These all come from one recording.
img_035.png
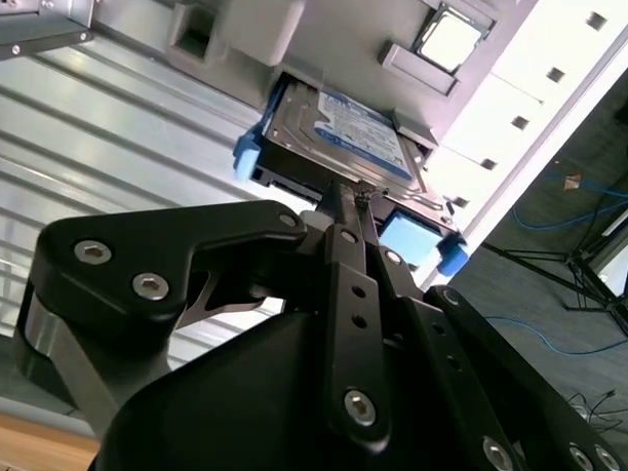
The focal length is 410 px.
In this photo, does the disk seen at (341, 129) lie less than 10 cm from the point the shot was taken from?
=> no
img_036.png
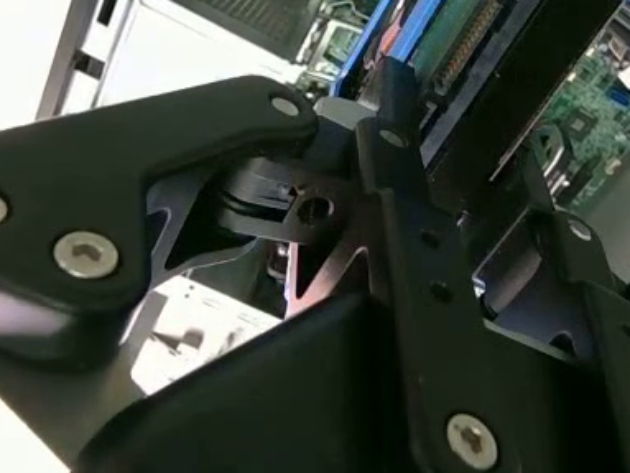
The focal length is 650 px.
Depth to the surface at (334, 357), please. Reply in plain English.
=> The distance between the lens and the surface at (334, 357) is 7.7 cm.
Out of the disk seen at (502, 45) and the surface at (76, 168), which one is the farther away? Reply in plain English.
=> Given the disk seen at (502, 45) and the surface at (76, 168), the farther one from the lens is the disk seen at (502, 45).
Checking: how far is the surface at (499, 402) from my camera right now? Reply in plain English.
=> From the lens, the surface at (499, 402) is about 7.1 cm away.
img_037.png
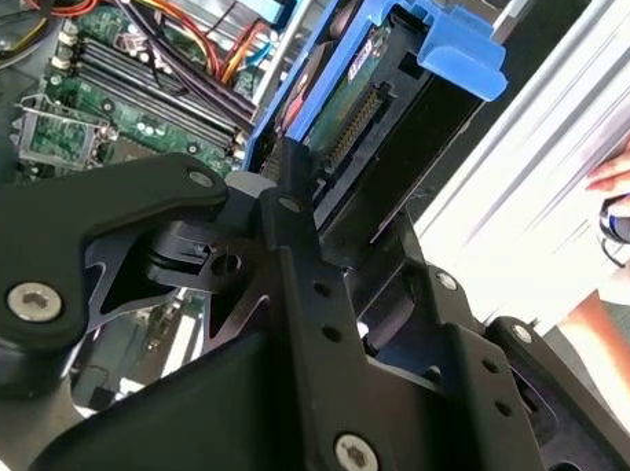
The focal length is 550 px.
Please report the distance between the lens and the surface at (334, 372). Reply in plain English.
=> Relative to the camera, the surface at (334, 372) sits at a depth of 7.5 cm.
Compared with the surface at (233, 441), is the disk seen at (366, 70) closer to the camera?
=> no
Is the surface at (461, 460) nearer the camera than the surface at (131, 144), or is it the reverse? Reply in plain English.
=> For the surface at (461, 460) versus the surface at (131, 144), closer to the camera is the surface at (461, 460).
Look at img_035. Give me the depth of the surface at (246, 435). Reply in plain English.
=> The distance between the lens and the surface at (246, 435) is 5.9 cm.
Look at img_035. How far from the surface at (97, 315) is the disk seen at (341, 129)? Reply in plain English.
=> The straight-line distance between the disk seen at (341, 129) and the surface at (97, 315) is 18.2 cm.
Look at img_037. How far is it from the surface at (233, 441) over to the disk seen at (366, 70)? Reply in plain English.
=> The 3D distance between the surface at (233, 441) and the disk seen at (366, 70) comes to 9.8 cm.
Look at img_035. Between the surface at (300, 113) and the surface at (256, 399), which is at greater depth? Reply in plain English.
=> Seen from the camera, of the surface at (300, 113) and the surface at (256, 399) the further one is the surface at (300, 113).
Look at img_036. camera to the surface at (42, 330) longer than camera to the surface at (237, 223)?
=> no
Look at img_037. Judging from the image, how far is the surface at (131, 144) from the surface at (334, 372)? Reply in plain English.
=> The surface at (131, 144) and the surface at (334, 372) sit about 40.9 cm from each other.
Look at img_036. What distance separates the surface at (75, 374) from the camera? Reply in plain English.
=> The depth of the surface at (75, 374) is 7.4 cm.
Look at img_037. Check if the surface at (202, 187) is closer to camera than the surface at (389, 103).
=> yes
